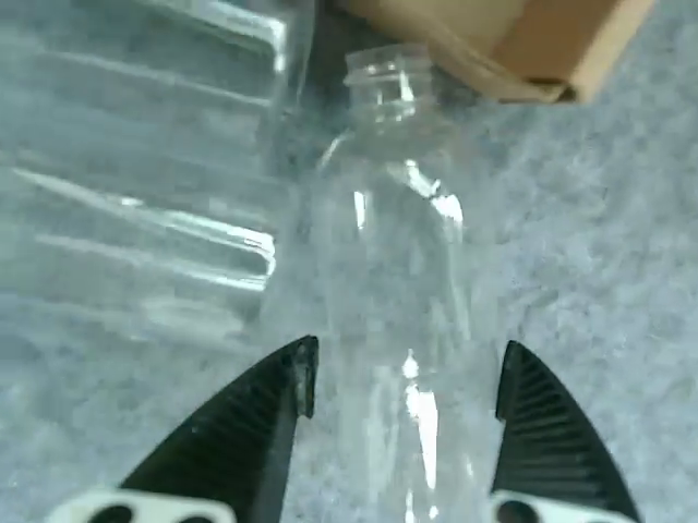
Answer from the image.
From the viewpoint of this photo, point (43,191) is 13.1 centimeters away.
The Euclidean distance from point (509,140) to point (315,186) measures 5.5 centimeters.
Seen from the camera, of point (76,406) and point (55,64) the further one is point (76,406).
